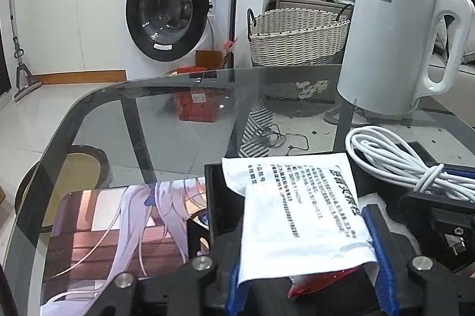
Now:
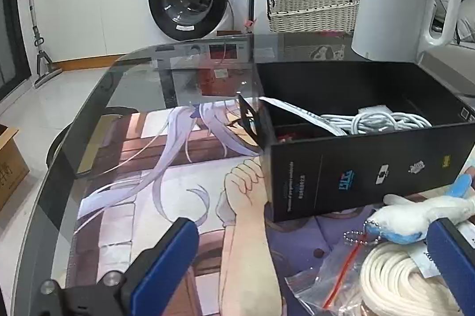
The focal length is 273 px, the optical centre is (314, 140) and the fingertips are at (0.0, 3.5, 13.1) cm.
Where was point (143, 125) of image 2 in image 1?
[94, 211]
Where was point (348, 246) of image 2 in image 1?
out of view
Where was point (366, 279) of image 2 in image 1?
out of view
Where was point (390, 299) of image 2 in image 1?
out of view
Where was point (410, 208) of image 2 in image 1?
out of view
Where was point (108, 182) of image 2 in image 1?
[63, 288]
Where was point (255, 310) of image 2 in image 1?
out of view
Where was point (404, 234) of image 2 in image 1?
out of view
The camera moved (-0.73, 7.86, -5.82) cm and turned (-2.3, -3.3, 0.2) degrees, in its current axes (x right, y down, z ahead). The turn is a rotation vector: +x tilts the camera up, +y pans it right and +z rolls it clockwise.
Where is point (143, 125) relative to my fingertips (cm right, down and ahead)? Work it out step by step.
Match in image 1: (94, 211)
Lens distortion: too large to triangulate
Depth ~ 26.9 cm
Right of the camera ~ -19.5 cm
Down from the camera ~ -1.8 cm
From the fingertips = (right, down, depth) - fingertips = (-19.5, -1.8, 26.9) - (0.0, 3.5, 13.1) = (-19.5, -5.3, 13.8) cm
If I closed now, would that point be between the fingertips? no
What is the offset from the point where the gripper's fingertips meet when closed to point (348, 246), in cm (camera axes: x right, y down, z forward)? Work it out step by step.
Match in image 1: out of view, so can't triangulate
Depth ~ 17.1 cm
Right of the camera ~ 2.3 cm
Down from the camera ~ 7.0 cm
From the fingertips = (right, down, depth) - fingertips = (2.3, 7.0, 17.1) - (0.0, 3.5, 13.1) = (2.3, 3.5, 4.0) cm
If I closed now, would that point be between the fingertips? no
